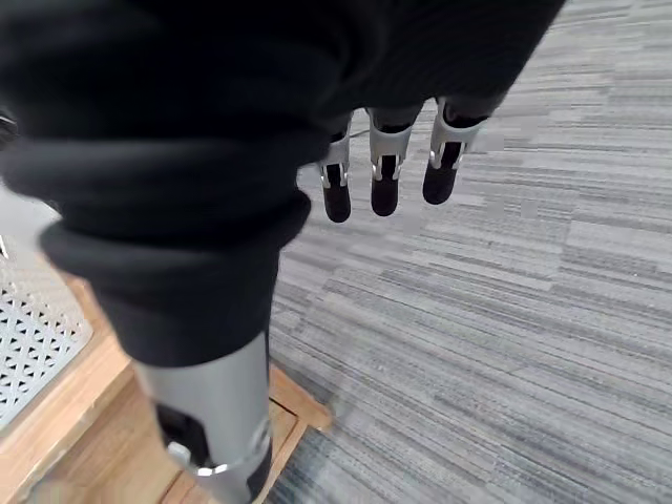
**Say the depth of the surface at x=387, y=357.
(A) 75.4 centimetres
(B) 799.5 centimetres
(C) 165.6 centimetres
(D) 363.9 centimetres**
(A) 75.4 centimetres

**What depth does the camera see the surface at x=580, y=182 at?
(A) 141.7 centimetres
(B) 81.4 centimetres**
(B) 81.4 centimetres

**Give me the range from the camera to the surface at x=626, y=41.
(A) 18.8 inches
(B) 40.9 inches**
(B) 40.9 inches

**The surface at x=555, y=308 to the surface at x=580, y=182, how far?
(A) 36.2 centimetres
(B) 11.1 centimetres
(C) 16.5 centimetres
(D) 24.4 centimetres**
(A) 36.2 centimetres

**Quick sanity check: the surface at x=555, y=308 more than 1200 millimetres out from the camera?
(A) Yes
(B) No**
(B) No

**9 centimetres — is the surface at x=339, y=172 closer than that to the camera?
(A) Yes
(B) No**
(B) No

